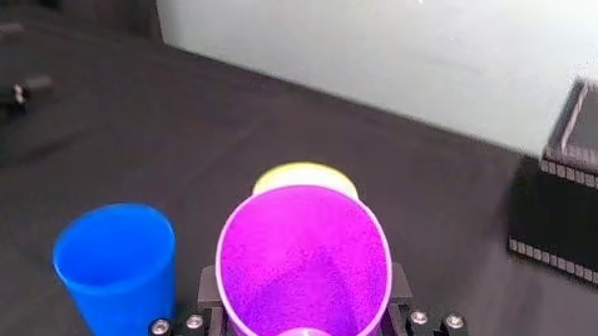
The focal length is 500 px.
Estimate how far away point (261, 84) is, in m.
0.599
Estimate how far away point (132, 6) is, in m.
0.946
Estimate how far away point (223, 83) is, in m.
0.603
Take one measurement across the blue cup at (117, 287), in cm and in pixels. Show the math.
Physical size: about 5.7 cm
Opposite edges: (79, 310), (174, 254)
Size in pixels = sqrt((174 - 79)^2 + (310 - 254)^2) = 110 px
